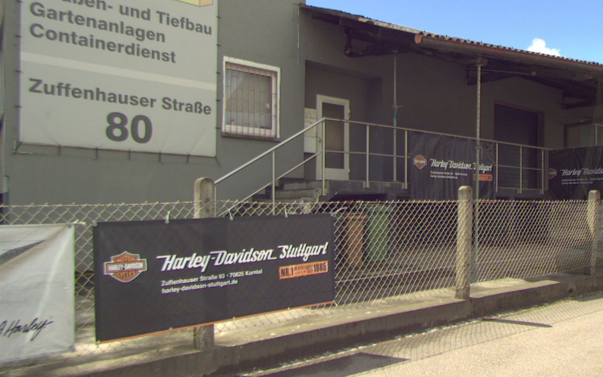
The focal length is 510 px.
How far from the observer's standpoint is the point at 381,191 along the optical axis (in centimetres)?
998

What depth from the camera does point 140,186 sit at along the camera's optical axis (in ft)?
29.5

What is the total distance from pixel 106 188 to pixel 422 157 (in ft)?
19.1

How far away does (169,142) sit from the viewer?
30.4 ft

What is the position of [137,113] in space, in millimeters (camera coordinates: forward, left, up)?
(8974, 2681, 1191)

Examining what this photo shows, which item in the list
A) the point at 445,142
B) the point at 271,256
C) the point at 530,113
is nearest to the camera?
the point at 271,256

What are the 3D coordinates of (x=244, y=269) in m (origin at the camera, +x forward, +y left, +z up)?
(4.21, 0.45, -0.63)

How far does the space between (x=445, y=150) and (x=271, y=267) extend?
23.8 ft

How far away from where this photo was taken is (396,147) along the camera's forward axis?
12.0m

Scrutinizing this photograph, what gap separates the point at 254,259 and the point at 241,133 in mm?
5977

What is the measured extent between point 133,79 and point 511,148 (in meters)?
11.0

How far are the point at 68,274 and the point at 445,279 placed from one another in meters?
5.24

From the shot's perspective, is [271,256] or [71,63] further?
[71,63]

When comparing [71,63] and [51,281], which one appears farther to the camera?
[71,63]

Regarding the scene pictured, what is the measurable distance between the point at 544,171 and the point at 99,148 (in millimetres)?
10261

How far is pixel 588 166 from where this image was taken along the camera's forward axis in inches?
466

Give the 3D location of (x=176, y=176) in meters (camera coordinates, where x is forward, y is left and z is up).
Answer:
(9.29, 2.15, 0.19)

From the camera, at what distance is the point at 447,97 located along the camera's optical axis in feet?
43.0

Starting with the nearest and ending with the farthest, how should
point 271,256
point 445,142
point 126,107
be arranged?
point 271,256 < point 126,107 < point 445,142

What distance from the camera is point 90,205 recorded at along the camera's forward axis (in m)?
8.59

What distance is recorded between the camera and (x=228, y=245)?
410 cm

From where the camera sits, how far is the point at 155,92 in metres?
9.16
